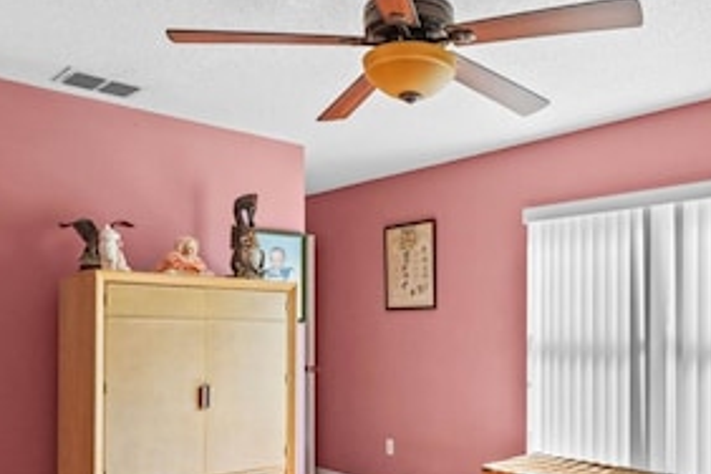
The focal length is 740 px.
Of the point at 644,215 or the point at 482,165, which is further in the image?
the point at 482,165

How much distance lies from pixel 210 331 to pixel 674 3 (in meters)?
2.44

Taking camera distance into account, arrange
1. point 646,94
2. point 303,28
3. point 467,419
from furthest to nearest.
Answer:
1. point 467,419
2. point 646,94
3. point 303,28

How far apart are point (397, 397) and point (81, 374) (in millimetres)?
2498

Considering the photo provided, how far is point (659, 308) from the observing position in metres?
3.72

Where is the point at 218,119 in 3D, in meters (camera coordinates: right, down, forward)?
(-0.71, -0.61, 4.27)

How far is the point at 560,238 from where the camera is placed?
4.25 metres

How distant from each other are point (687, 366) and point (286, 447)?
2.12 meters

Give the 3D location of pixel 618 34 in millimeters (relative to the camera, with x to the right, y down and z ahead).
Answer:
(1025, -769, 2855)

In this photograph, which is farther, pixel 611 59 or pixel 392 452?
pixel 392 452

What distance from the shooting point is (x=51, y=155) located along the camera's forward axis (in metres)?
3.84

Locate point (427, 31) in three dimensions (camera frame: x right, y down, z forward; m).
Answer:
(0.21, -0.55, 2.11)

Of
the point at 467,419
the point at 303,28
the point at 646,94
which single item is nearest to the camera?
the point at 303,28

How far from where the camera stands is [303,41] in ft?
7.33

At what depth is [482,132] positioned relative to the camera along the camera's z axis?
431 centimetres

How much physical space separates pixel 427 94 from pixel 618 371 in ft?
7.94

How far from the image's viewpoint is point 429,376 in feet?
16.6

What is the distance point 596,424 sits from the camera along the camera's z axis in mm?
3942

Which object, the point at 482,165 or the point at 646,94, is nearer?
the point at 646,94

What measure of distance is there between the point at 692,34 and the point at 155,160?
106 inches

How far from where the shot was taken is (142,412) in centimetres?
338

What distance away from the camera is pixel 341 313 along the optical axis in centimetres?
599

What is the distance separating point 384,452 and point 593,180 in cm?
259
